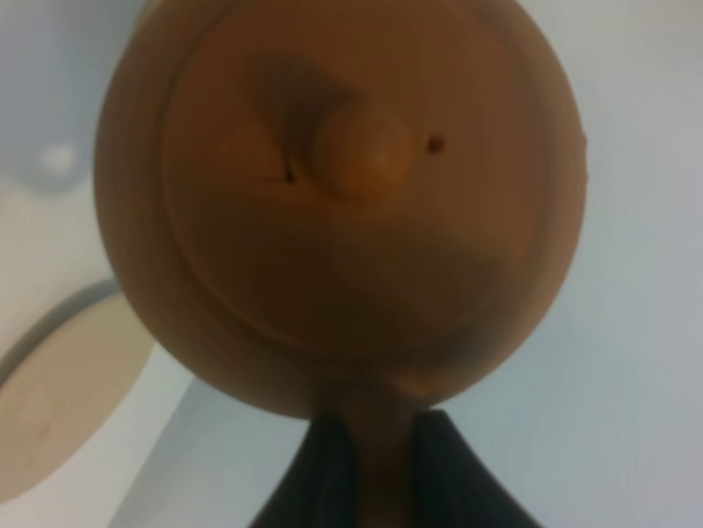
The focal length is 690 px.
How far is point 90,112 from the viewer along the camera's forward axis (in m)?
0.227

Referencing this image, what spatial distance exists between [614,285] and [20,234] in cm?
38.2

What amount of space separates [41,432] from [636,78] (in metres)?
0.381

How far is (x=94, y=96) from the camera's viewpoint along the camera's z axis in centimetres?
22.4

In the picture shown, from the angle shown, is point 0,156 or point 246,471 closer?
point 0,156

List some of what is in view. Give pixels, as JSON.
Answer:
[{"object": "knobbed lid", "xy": [370, 145]}]

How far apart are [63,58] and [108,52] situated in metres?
0.019

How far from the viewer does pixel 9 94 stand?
19.1 centimetres

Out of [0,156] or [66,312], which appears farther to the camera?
[66,312]

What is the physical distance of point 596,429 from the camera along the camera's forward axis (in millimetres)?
517

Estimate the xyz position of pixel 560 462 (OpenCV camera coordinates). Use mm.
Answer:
(157, 150, 531)

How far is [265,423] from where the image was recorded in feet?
1.784

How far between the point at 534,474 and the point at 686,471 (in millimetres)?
106

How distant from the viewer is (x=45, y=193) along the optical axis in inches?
9.04

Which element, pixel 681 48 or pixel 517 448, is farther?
pixel 517 448

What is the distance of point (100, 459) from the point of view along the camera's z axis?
0.425m

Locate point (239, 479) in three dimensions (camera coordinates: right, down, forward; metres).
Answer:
(-0.089, 0.172, 0.558)

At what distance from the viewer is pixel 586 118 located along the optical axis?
44.5 centimetres
